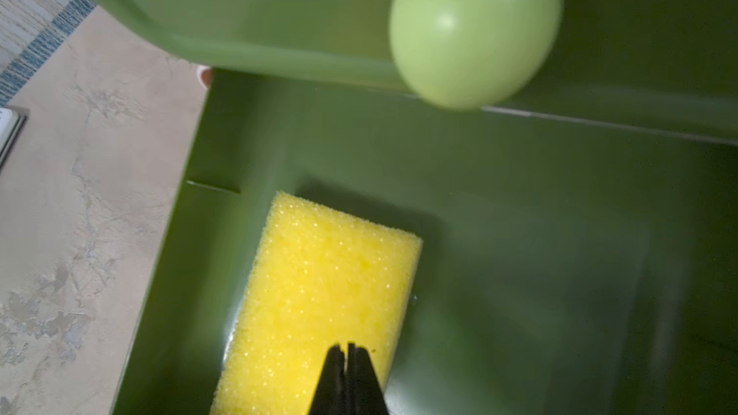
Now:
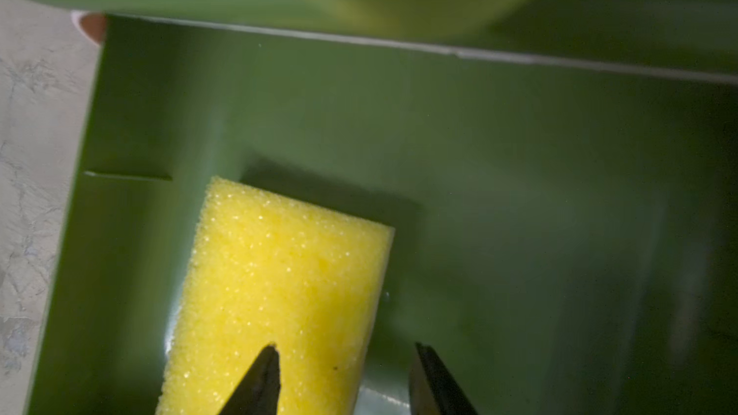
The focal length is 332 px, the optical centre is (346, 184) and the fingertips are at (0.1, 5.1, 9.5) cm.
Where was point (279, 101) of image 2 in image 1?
[331, 133]
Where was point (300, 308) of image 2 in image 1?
[344, 300]
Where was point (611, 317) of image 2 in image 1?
[606, 324]
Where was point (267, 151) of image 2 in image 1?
[318, 173]
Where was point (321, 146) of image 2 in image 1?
[364, 170]
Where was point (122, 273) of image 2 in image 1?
[198, 266]
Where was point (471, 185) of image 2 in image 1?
[486, 208]
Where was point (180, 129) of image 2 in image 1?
[250, 152]
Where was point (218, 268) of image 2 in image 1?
[278, 265]
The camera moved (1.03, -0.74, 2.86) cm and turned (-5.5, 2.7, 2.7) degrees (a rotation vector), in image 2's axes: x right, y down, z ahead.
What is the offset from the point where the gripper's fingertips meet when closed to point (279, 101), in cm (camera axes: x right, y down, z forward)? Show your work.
Same point in image 1: (331, 133)
Lens distortion: small
With the camera's turn undone = (331, 133) rotated by (5.5, -2.7, -2.7) degrees = (312, 101)
Disparity in x = 312 - 279 = 33 px
Pixels from centre = 312 - 346 = -34 px
Depth = (focal length · move right - pixels from centre · move ahead) / disparity = (332 · 1.03 - (-34) · 2.86) / 33 = (341.96 - (-97.24)) / 33 = 439.2 / 33 = 13.3 cm
Right of the camera ≈ -2.7 cm
Down from the camera ≈ -3.1 cm
Offset = (right, down, depth) - fingertips = (-2.7, -3.1, 13.3) - (0.1, 5.1, 9.5) = (-2.8, -8.2, 3.8) cm
Would closing now pinch that exact spot? no
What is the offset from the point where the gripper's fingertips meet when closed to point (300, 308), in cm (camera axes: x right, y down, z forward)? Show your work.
Same point in image 1: (344, 300)
Lens distortion: small
With the camera's turn undone = (344, 300) rotated by (5.5, -2.7, -2.7) degrees = (333, 266)
Disparity in y = 266 - 308 = -42 px
Pixels from centre = 266 - 184 = 82 px
Depth = (focal length · move down - pixels from centre · move ahead) / disparity = (332 · (-0.74) - 82 · 2.86) / (-42) = (-245.68 - 234.52) / (-42) = -480.2 / (-42) = 11.4 cm
Right of the camera ≈ -1.6 cm
Down from the camera ≈ 4.0 cm
Offset = (right, down, depth) - fingertips = (-1.6, 4.0, 11.4) - (0.1, 5.1, 9.5) = (-1.7, -1.1, 1.9) cm
Would closing now pinch that exact spot? no
